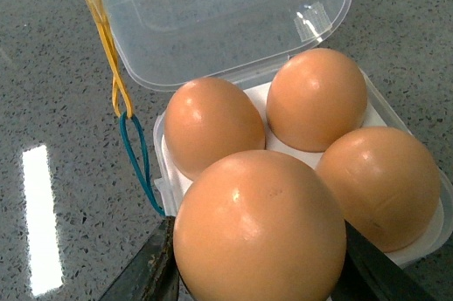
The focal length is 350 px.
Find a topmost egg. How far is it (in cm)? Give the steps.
Location: (317, 96)
Edge pixels: (271, 128), (358, 70)
Apparent size = √((358 − 271)² + (128 − 70)²) = 105 px
True size ≈ 4.1 cm
Depth = focal length × true size / apparent size = 350 × 4.1 / 105 = 13.7 cm
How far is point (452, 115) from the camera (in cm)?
18.2
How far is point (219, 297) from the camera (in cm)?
7.3
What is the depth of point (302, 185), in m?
0.076
